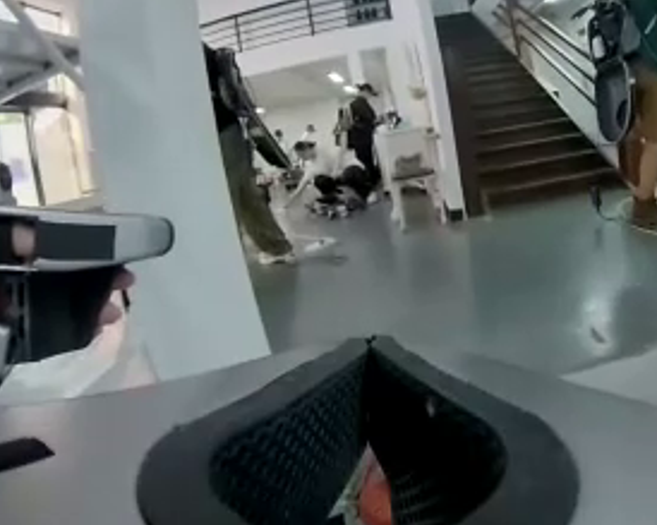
the surface at column 543, row 92 range from camera (feet) = 10.6
the surface at column 89, row 34 camera distance (feet) = 2.2
farther one between the surface at column 523, row 262 and the surface at column 581, row 279 = surface at column 523, row 262
the surface at column 377, row 305/the surface at column 41, row 262 farther from lens = surface at column 377, row 305
the surface at column 341, row 322 distance to camera (feet) = 5.2
measured distance the surface at column 377, row 305 to the surface at column 543, row 92 (feet) = 10.9
